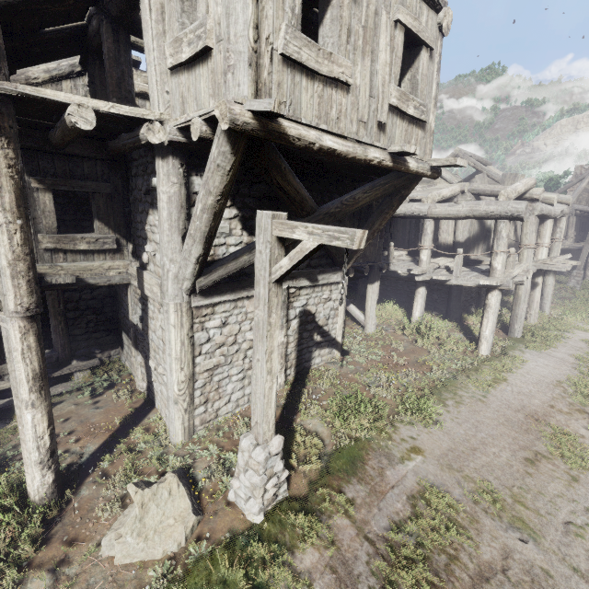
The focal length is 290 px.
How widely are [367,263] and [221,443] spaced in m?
6.73

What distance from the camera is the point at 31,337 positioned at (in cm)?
439

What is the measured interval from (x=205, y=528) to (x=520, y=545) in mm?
4692

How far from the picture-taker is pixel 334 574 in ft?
12.8

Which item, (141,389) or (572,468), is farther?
(141,389)

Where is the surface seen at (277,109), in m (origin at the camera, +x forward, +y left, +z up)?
(3.29, 0.19, 2.07)

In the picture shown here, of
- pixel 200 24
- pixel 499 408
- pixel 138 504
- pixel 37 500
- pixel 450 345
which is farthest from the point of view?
pixel 450 345

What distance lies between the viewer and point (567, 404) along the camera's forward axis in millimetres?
7113

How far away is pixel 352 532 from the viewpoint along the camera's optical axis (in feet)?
14.3

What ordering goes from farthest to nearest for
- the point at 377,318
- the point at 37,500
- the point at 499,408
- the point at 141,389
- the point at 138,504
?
1. the point at 377,318
2. the point at 141,389
3. the point at 499,408
4. the point at 37,500
5. the point at 138,504

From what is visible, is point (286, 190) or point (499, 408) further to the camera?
point (499, 408)

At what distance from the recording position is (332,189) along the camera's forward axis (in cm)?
775

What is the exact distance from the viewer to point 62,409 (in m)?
7.71

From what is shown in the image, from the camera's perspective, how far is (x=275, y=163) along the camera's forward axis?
445 cm

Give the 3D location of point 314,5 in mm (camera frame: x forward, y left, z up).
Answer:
(5703, -383, 5587)

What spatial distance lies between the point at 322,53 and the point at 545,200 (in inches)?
489

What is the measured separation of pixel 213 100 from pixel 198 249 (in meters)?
2.12

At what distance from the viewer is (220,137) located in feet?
12.0

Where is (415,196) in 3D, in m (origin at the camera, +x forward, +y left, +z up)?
(11.38, -4.67, 3.79)

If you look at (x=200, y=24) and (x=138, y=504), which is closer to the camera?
(x=200, y=24)

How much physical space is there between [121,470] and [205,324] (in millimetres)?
3135

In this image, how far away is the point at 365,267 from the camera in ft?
31.7

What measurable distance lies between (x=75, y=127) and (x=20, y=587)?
6349 mm
